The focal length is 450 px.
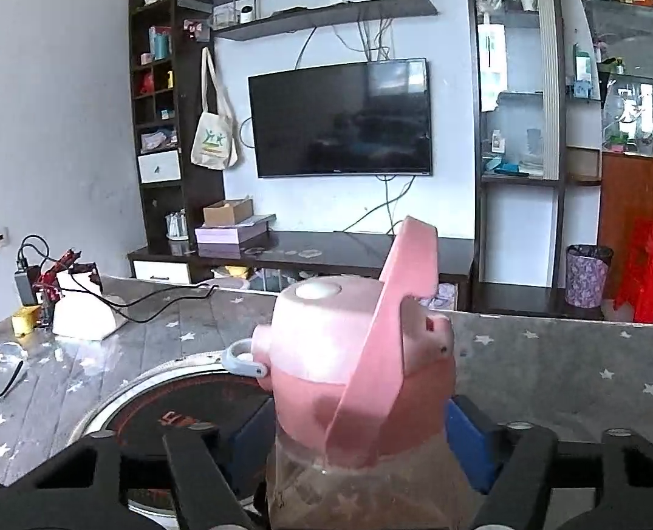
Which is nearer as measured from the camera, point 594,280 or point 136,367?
point 136,367

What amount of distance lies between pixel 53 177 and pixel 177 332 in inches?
85.13

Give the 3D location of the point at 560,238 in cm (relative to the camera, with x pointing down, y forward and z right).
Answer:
(-14.0, 199.1, 112.9)

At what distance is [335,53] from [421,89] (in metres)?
0.500

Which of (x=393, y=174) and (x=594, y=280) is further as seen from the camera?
(x=393, y=174)

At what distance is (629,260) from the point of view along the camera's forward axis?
6.321ft

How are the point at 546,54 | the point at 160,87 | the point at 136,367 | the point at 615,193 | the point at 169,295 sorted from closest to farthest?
the point at 136,367 < the point at 169,295 < the point at 546,54 < the point at 615,193 < the point at 160,87

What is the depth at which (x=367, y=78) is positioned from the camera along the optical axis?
211.3cm

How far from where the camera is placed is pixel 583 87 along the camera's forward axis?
1.833m

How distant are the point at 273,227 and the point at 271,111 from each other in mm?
655

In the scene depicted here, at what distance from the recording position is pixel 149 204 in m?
2.562

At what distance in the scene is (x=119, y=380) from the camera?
418 mm

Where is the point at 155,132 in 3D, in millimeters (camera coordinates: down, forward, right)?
(-774, 2436, -1001)

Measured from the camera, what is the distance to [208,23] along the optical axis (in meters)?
2.302

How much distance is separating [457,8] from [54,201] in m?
2.271

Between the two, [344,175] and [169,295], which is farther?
[344,175]

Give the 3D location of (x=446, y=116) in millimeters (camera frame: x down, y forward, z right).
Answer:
(-710, 2026, 556)

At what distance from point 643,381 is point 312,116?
6.977 feet

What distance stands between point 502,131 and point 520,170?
0.209m

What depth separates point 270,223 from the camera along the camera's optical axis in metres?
2.552

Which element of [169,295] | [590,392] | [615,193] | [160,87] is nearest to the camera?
[590,392]

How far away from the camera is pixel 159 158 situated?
2449mm

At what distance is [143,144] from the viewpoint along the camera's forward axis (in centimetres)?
247.3
